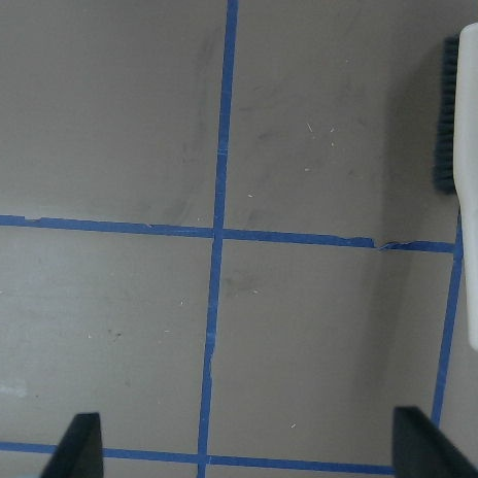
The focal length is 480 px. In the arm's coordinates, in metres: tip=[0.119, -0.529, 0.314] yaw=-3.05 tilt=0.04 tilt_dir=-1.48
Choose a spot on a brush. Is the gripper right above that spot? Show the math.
Brush: pixel (468, 144)
Spot straight below the gripper: (223, 285)
Gap right in the image ≈ 0.208 m
Gap up in the image ≈ 0.123 m
Image right, in the arm's axes = (cos(yaw), sin(yaw)) = (cos(-3.05), sin(-3.05)) = (-0.996, -0.091)
Image up, in the arm's axes = (-sin(yaw), cos(yaw)) = (0.091, -0.996)
Move = gap right × image right + gap up × image up = 0.208 × (-0.996, -0.091) + 0.123 × (0.091, -0.996) = (-0.196, -0.141) m
Target = tip + move = (0.119, -0.529) + (-0.196, -0.141) = (-0.077, -0.670) m
Length of the move = √((-0.196)² + (-0.141)²) = 0.241 m
Lined up (within 0.02 m)? 0.241 ≥ 0.02, so no
